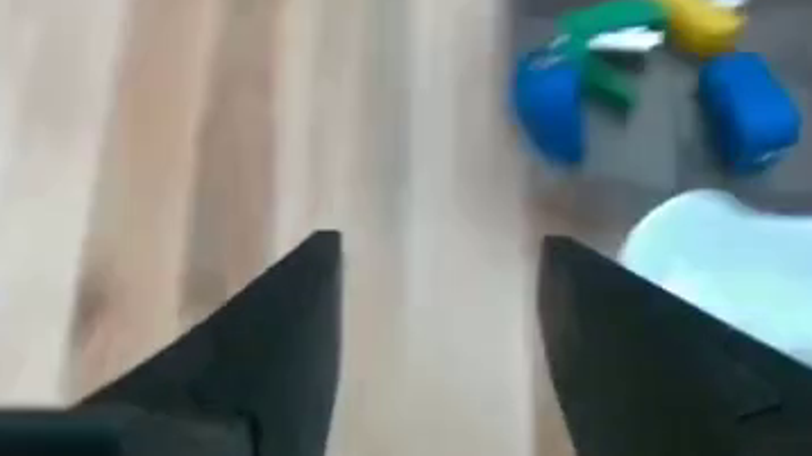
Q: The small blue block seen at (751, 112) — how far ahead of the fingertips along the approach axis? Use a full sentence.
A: Along the gripper's pointing direction, the small blue block seen at (751, 112) lies ahead of the fingertips by 0.134 m.
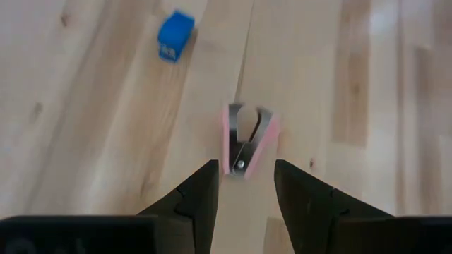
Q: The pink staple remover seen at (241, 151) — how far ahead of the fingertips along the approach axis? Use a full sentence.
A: Along the gripper's pointing direction, the pink staple remover seen at (241, 151) lies ahead of the fingertips by 0.060 m.
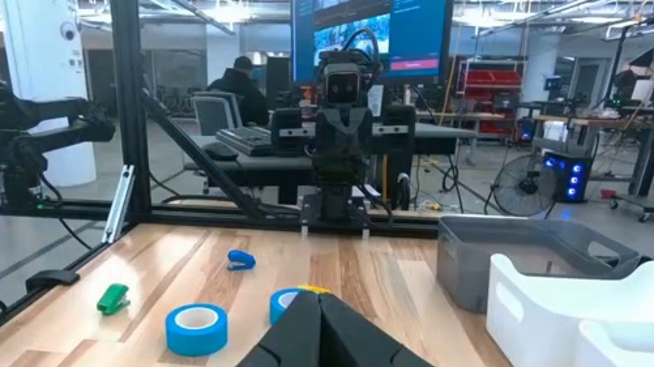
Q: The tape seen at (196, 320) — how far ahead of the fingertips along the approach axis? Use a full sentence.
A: Along the gripper's pointing direction, the tape seen at (196, 320) lies ahead of the fingertips by 0.281 m.
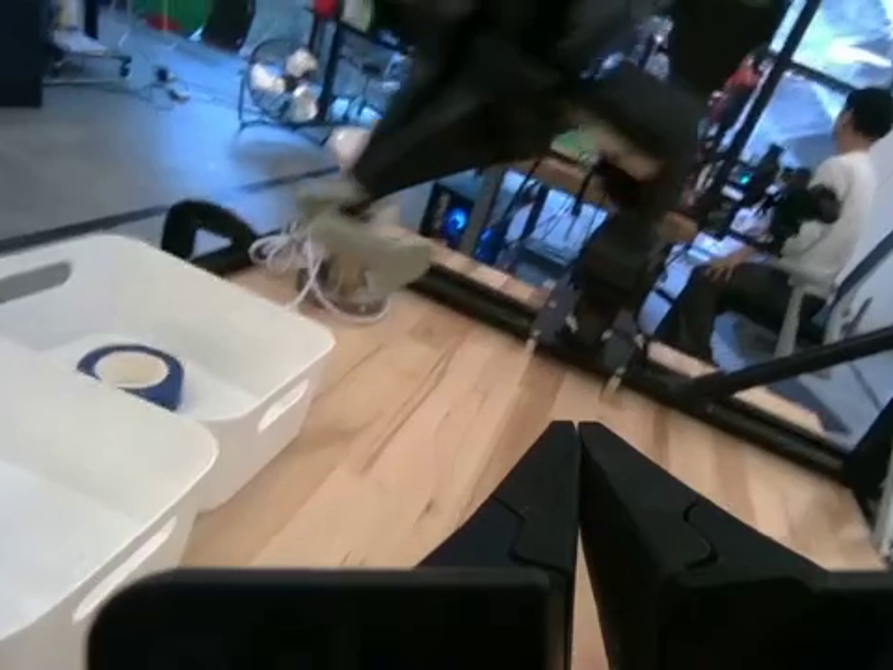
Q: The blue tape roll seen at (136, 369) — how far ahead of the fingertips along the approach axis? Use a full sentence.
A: Along the gripper's pointing direction, the blue tape roll seen at (136, 369) lies ahead of the fingertips by 0.277 m.
